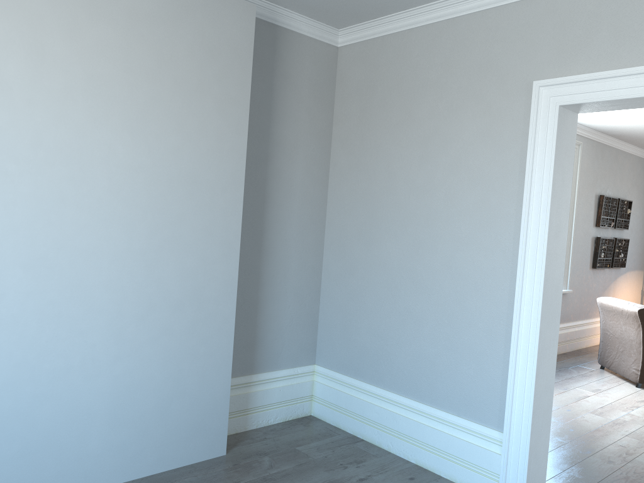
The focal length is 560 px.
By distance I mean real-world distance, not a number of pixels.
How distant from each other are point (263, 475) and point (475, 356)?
133 cm

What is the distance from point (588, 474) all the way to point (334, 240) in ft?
7.06

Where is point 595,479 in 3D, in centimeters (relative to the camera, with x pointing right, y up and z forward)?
(161, -143, 329)

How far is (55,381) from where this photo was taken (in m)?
2.59

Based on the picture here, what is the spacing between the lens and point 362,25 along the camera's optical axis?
3.73 m

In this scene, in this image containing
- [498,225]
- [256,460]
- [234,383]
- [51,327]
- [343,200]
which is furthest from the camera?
[343,200]

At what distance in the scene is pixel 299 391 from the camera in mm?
3928

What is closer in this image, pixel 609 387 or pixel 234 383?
pixel 234 383

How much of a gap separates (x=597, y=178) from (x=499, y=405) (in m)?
5.19

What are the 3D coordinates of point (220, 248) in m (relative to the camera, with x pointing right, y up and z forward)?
(-0.57, -0.06, 3.13)

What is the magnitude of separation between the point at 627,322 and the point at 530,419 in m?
3.40

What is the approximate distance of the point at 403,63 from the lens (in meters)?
3.55

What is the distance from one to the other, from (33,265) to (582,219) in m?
6.39

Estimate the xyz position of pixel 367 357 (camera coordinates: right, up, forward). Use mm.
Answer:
(302, -794, 3699)

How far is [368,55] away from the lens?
3.78 meters

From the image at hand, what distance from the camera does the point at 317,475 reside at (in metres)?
3.08

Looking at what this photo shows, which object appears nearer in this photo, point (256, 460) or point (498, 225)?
point (498, 225)

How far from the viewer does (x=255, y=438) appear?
3528 millimetres

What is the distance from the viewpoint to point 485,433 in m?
3.02

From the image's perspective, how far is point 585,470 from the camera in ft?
11.2

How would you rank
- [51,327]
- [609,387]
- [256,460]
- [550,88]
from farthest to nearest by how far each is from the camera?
[609,387] > [256,460] > [550,88] > [51,327]

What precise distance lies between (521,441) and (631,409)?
8.14ft

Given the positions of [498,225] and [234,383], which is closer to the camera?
[498,225]
